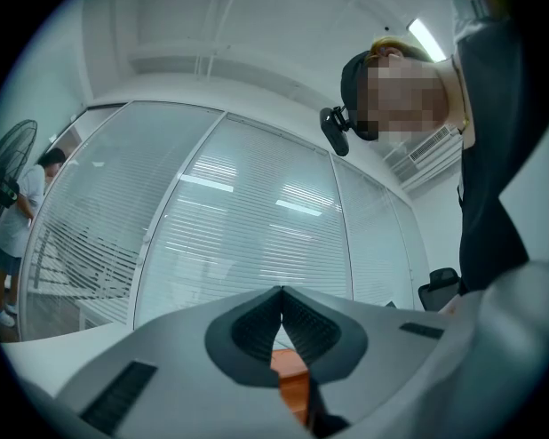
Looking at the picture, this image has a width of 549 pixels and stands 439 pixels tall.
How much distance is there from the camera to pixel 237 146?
859 millimetres

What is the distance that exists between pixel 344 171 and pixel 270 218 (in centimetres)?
100.3

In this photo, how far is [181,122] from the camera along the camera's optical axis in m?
0.76

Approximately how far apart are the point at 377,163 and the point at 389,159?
659 mm

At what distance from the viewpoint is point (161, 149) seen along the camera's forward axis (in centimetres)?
62.7

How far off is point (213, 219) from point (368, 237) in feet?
3.63

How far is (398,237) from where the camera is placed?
116.3cm

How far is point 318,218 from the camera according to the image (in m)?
0.83

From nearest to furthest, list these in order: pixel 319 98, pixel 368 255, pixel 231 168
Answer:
1. pixel 231 168
2. pixel 368 255
3. pixel 319 98

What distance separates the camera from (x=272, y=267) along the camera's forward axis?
616 mm

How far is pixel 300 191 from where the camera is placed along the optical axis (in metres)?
0.88

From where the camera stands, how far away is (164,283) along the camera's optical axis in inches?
16.99

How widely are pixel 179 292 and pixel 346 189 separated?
1.35m

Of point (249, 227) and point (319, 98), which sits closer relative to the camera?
point (249, 227)

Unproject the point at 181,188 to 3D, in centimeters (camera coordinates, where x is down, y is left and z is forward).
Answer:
(-15.6, 47.5, 60.4)

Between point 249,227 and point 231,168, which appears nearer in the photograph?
point 249,227

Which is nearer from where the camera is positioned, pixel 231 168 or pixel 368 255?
pixel 231 168

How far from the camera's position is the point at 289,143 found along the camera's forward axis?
1086mm

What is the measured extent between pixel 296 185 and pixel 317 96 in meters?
1.75

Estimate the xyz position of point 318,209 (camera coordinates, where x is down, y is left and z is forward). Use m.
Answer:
(-0.069, -0.295, 0.871)

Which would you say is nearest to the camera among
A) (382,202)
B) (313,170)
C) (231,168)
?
(231,168)

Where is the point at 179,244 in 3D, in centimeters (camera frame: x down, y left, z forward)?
(11.0, 41.4, 51.0)

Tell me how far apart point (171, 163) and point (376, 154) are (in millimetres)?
3021
